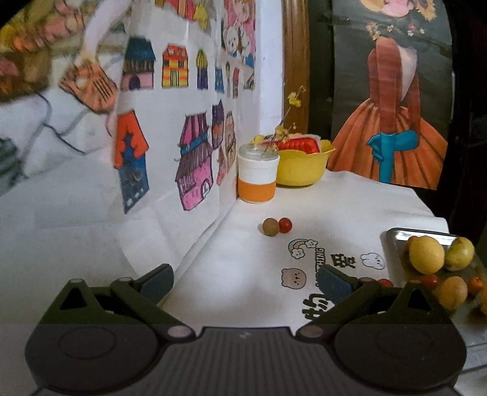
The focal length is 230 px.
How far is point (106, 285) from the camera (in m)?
0.148
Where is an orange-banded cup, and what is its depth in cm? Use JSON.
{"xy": [258, 175], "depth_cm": 42.8}
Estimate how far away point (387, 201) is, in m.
0.479
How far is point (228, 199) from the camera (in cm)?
41.0
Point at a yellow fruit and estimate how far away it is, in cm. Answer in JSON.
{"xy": [425, 254], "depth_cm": 23.8}
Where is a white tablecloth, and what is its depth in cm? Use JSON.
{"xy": [243, 268], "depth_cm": 28.9}
